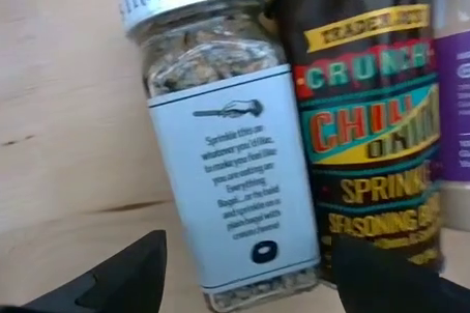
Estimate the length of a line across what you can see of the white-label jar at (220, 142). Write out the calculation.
Real span ≈ 4.0 cm
Opposite edges: (163, 160), (297, 120)
Span in the image = sqrt((297 - 163)^2 + (160 - 120)^2) = 140 px
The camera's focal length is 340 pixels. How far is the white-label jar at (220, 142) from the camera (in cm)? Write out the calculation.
Distance from the camera = focal length * real span / span in the image = 340 * 4.0 / 140 = 9.7 cm
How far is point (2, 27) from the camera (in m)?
0.118
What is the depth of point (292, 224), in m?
0.102
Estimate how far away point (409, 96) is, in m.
0.093
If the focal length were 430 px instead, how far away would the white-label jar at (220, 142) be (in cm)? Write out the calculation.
Distance from the camera = focal length * real span / span in the image = 430 * 4.0 / 140 = 12.3 cm
